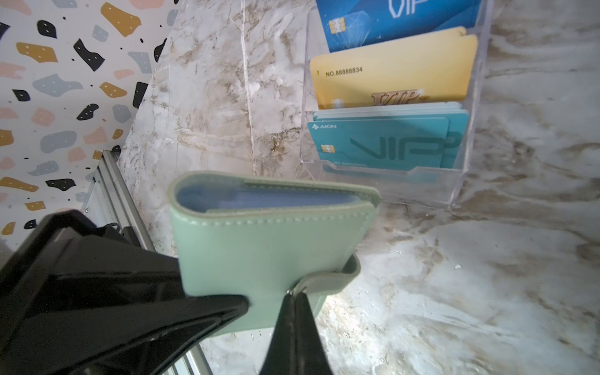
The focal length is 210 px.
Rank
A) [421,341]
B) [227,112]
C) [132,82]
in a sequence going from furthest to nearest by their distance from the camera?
[132,82] > [227,112] > [421,341]

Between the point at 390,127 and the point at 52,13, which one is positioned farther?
the point at 52,13

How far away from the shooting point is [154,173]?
0.355m

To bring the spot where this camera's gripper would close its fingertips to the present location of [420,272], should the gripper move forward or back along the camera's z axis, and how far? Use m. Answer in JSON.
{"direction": "forward", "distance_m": 0.058}

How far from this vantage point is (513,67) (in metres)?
0.139

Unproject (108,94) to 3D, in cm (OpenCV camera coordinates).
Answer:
(-37.8, -17.1, 42.4)

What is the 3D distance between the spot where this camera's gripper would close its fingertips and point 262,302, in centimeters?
2.1

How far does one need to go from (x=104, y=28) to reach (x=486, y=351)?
24.68 inches

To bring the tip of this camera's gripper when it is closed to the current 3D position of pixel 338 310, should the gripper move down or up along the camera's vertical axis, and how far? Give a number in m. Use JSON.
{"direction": "down", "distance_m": 0.049}

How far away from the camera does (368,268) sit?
0.170 metres

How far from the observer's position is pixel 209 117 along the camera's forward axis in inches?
11.62

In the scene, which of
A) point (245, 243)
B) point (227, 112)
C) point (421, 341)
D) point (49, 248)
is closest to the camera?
point (245, 243)

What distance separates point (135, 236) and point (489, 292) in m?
0.458

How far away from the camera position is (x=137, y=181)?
381 millimetres

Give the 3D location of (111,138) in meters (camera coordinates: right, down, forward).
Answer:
(-0.412, -0.097, 0.470)

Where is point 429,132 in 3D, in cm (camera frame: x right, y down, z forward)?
(7.6, -2.8, 11.9)

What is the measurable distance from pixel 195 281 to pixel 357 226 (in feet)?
0.224

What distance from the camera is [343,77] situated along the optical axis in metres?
0.140

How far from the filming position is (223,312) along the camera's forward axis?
0.101 m

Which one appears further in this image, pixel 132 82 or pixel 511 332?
pixel 132 82

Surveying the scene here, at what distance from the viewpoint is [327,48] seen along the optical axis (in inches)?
6.33

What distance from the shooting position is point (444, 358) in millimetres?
141

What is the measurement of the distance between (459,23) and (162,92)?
0.414 meters

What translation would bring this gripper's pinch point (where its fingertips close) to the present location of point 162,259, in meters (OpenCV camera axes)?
(-0.065, -0.016, 0.010)

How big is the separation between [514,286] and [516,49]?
143mm

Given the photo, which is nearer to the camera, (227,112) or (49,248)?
(49,248)

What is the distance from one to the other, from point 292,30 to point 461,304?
0.913 feet
